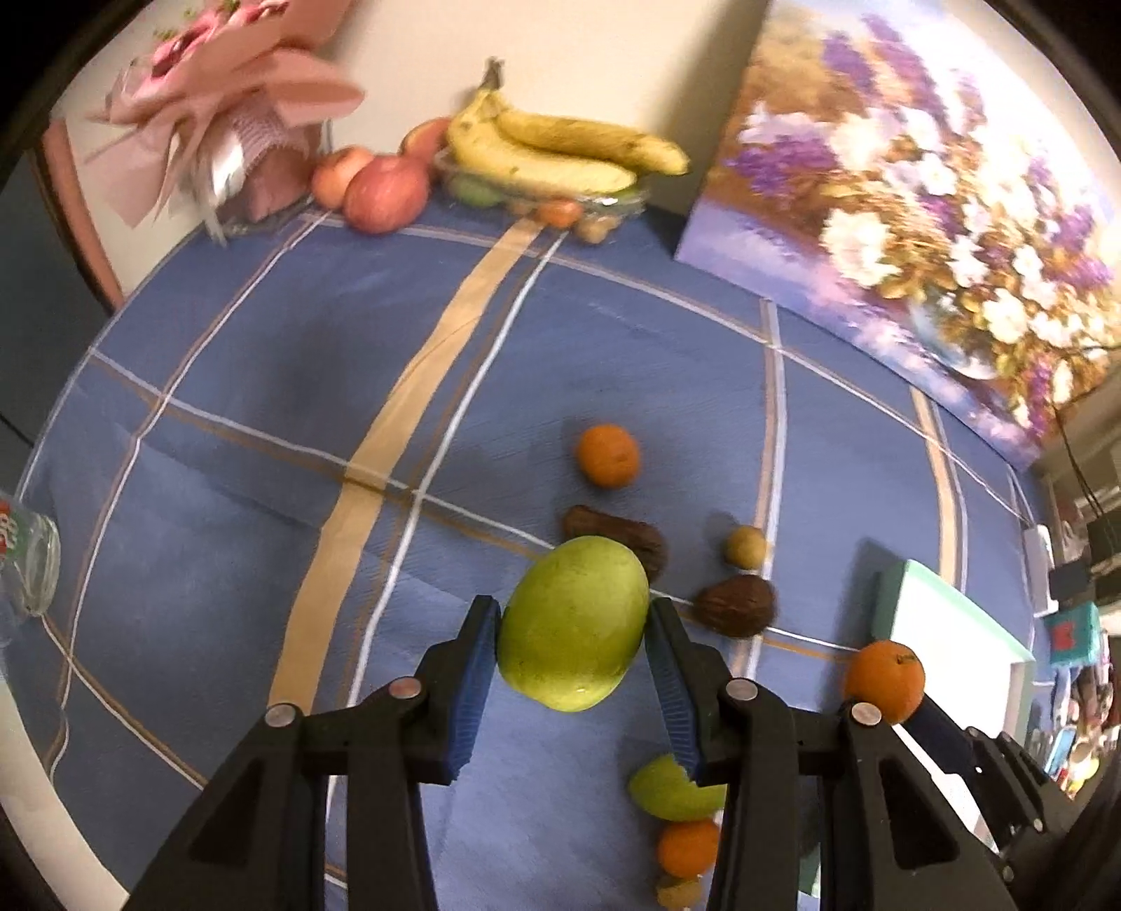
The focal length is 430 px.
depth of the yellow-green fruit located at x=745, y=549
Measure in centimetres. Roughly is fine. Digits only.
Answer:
22
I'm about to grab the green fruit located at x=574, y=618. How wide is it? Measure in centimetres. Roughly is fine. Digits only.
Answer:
3
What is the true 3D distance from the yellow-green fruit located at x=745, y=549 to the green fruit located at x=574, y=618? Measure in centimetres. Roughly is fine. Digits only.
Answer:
15
